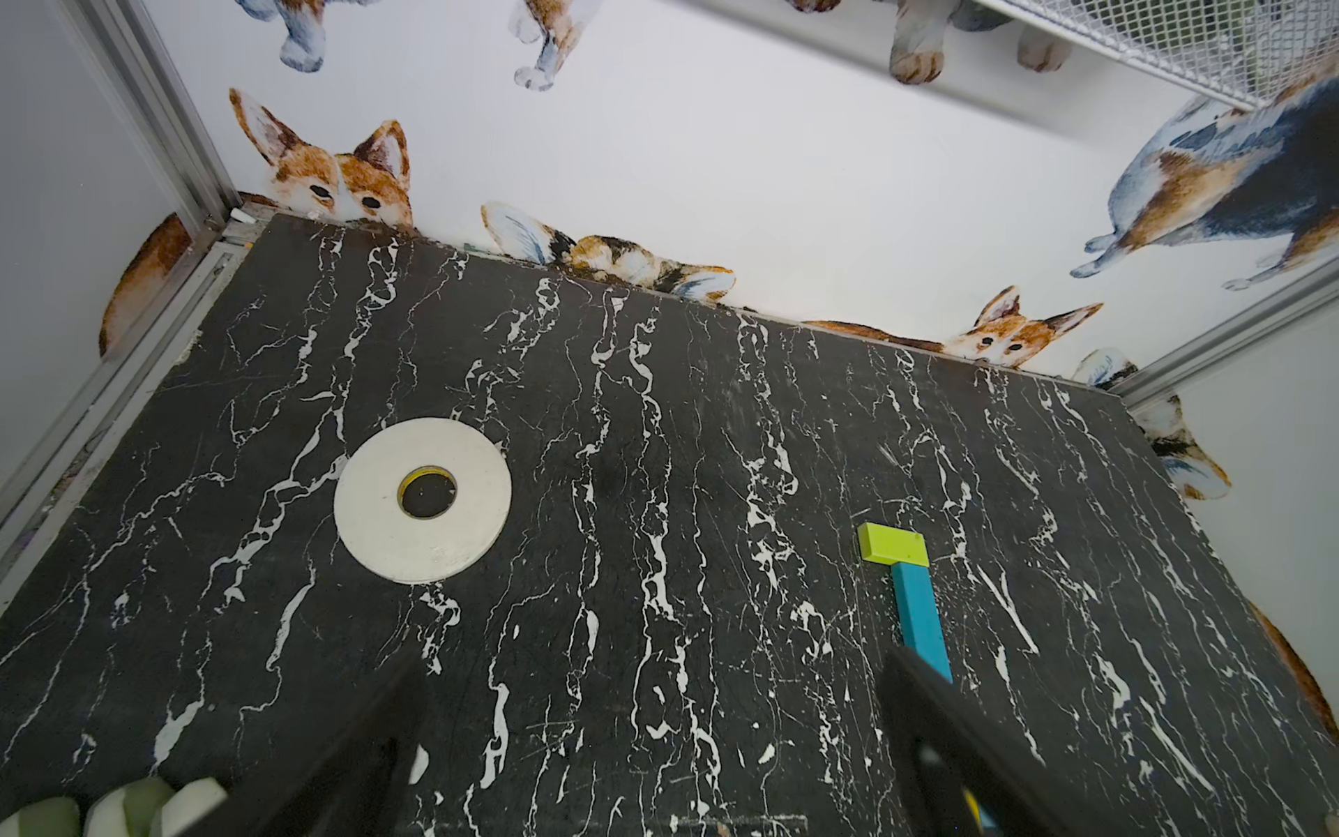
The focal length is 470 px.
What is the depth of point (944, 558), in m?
0.450
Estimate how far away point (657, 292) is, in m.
0.545
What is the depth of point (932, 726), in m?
0.079
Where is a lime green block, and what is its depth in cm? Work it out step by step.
Pixel: (890, 545)
Edges: (859, 540), (926, 551)
Span in pixels = √((926 − 859)² + (551 − 540)²) = 68 px
True span ≈ 6.3 cm
Distance from the camera = focal length × true span / span in pixels = 470 × 6.3 / 68 = 43.5 cm
